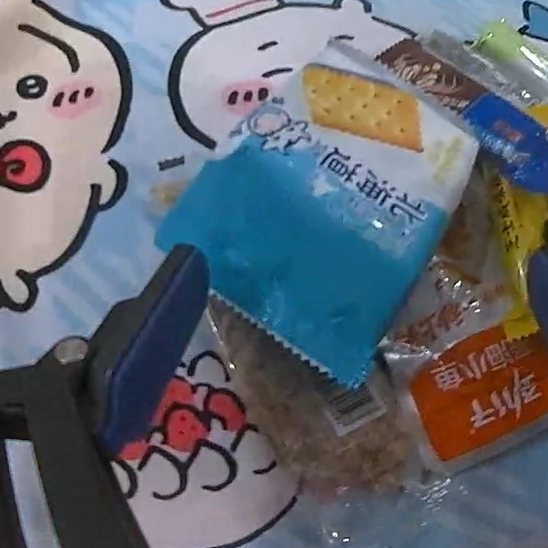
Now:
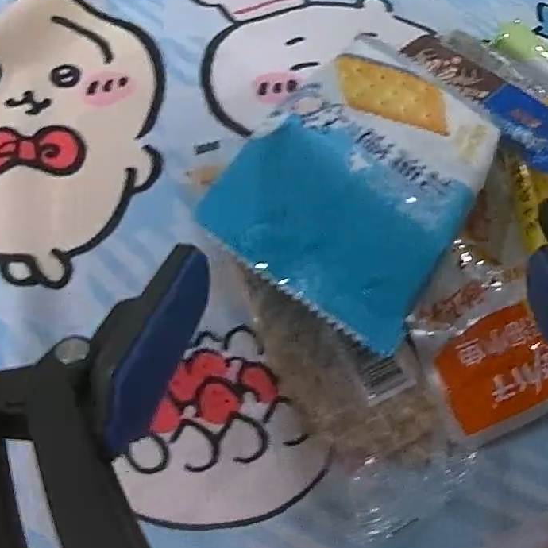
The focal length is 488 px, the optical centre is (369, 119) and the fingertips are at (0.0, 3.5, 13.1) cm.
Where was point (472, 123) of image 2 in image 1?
[449, 136]
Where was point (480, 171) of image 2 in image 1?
[455, 189]
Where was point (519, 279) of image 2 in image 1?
[500, 298]
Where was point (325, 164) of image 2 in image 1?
[286, 188]
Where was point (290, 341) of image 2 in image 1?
[256, 370]
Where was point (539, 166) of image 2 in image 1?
[520, 182]
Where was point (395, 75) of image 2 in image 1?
[366, 86]
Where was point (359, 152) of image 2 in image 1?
[323, 174]
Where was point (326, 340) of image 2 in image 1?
[292, 370]
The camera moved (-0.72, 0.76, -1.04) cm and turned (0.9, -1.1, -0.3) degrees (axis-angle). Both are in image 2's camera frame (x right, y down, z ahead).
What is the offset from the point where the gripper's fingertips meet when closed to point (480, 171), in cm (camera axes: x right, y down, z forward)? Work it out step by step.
Match in image 1: (455, 189)
Lens distortion: small
Corrected for the turn = (455, 189) rotated by (-0.9, 1.1, 0.3) degrees = (465, 198)
Disparity in y = 198 - 171 = 27 px
Pixels from centre = 198 - 119 = 79 px
Depth = (focal length * move down - pixels from centre * move ahead) / disparity = (488 * 0.76 - 79 * (-1.04)) / 27 = (370.88 - (-82.16)) / 27 = 453.04 / 27 = 16.8 cm
Right of the camera = (x - centre x) * depth / focal length = (480 - 369) * 16.8 / 488 = 3.8 cm
Down from the camera = (y - centre y) * depth / focal length = (171 - 119) * 16.8 / 488 = 1.8 cm
From the fingertips = (right, down, depth) - fingertips = (3.8, 1.8, 16.8) - (0.0, 3.5, 13.1) = (3.8, -1.7, 3.7) cm
Would closing now pinch that exact spot? no
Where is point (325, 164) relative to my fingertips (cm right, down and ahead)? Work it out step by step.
Match in image 1: (286, 188)
Lens distortion: small
Corrected for the turn = (286, 188) rotated by (-0.9, 1.1, 0.3) degrees = (295, 195)
Disparity in y = 195 - 164 = 31 px
Pixels from centre = 195 - 119 = 76 px
Depth = (focal length * move down - pixels from centre * move ahead) / disparity = (488 * 0.76 - 76 * (-1.04)) / 31 = (370.88 - (-79.04)) / 31 = 449.92 / 31 = 14.5 cm
Right of the camera = (x - centre x) * depth / focal length = (325 - 369) * 14.5 / 488 = -1.3 cm
Down from the camera = (y - centre y) * depth / focal length = (164 - 119) * 14.5 / 488 = 1.3 cm
From the fingertips = (right, down, depth) - fingertips = (-1.3, 1.3, 14.5) - (0.0, 3.5, 13.1) = (-1.3, -2.2, 1.4) cm
Would closing now pinch that exact spot? no
